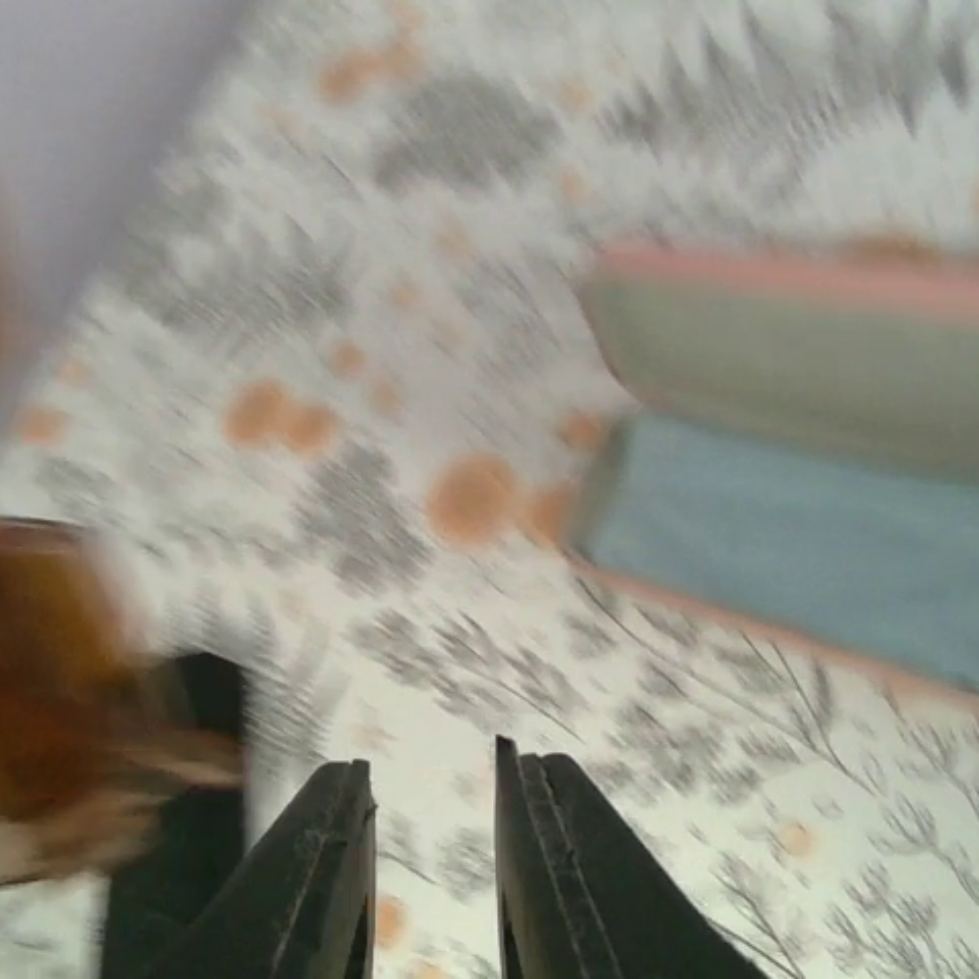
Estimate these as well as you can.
<question>If the lid were slid sideways to the farther side edge of the photo, which edge would it reach, left or right?</question>
<answer>left</answer>
<question>After a horizontal flip of this photo, the lid would be on which side of the gripper: right or left?</question>
<answer>left</answer>
